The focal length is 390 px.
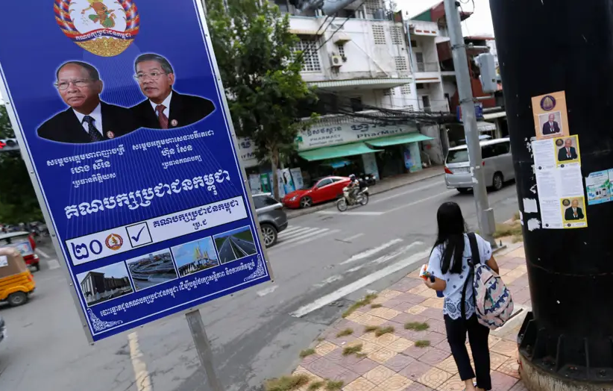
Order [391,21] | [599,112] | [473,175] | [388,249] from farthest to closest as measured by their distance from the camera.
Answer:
[391,21]
[388,249]
[473,175]
[599,112]

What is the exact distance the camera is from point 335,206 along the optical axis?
16727mm

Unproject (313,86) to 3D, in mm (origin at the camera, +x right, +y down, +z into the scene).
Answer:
(375, -5318, 19106)

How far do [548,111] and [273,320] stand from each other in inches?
177

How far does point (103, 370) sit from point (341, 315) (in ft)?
10.2

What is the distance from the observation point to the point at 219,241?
2707 mm

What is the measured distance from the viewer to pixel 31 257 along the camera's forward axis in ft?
51.7

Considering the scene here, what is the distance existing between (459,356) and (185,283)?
2.05 meters

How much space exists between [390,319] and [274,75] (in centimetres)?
1303

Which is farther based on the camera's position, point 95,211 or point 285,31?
point 285,31

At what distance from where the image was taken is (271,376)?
4.25 m

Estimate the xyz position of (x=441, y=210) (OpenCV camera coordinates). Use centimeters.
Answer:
(94, 10, 268)

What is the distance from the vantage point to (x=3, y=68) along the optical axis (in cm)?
215

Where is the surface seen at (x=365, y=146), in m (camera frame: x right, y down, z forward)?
(3.43, -2.85, 22.63)

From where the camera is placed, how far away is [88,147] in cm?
236

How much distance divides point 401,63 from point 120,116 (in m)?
24.7

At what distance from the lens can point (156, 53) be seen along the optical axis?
2444 mm

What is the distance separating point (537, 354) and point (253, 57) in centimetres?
1596

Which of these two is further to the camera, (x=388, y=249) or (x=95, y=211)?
(x=388, y=249)

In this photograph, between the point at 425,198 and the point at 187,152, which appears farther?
the point at 425,198

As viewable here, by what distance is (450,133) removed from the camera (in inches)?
1135

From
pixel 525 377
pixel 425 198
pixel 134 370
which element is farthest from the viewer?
pixel 425 198

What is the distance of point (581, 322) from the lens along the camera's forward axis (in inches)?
100
